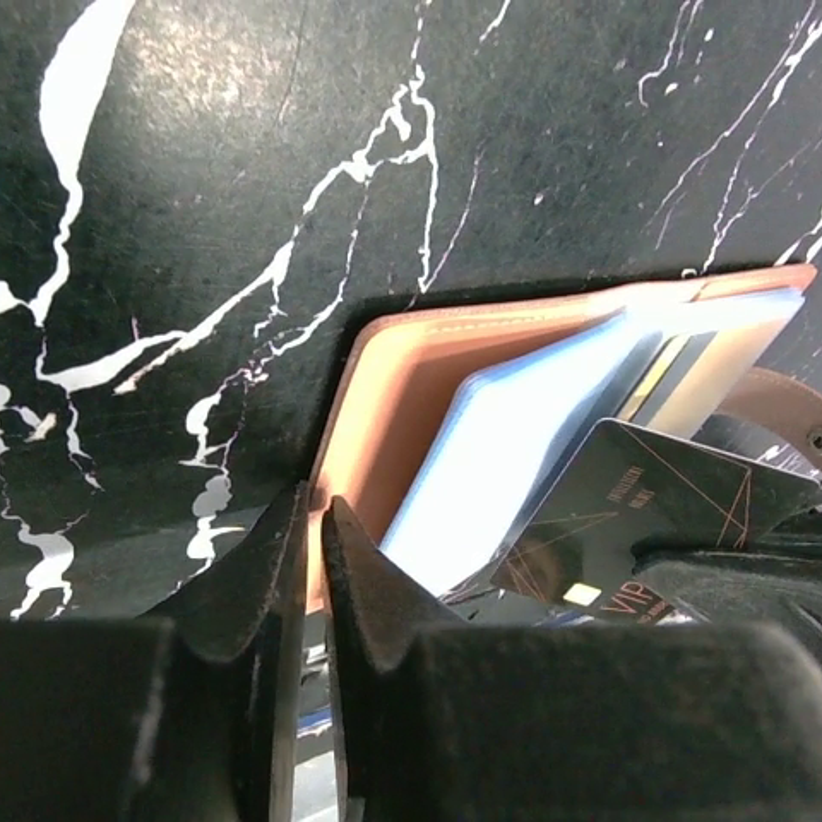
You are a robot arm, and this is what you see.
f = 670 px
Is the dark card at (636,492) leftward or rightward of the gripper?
Right
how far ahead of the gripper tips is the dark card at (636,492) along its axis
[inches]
0.8 inches
